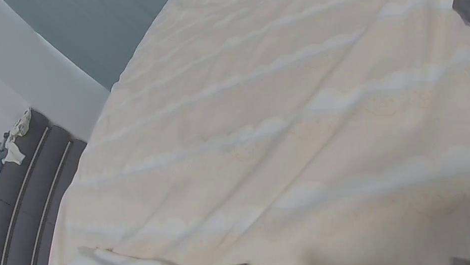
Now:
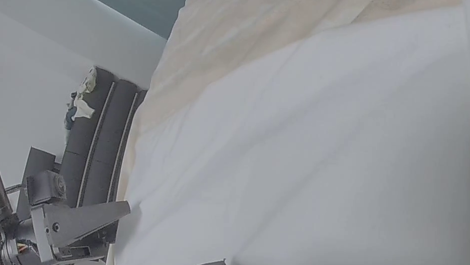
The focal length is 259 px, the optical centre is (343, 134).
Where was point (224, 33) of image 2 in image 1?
[143, 157]
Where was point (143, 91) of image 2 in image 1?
[76, 140]
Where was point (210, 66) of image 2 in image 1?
[129, 194]
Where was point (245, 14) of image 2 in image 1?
[162, 145]
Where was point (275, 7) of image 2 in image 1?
[187, 156]
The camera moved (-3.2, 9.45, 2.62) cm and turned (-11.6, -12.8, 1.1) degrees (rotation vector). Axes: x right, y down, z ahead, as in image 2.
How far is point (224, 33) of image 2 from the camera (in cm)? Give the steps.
Match in image 1: (143, 157)
Lens distortion: too large to triangulate
Estimated depth ≈ 28.3 cm
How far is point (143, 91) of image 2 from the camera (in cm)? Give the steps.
Match in image 1: (76, 140)
Lens distortion: too large to triangulate
Estimated depth ≈ 157.5 cm
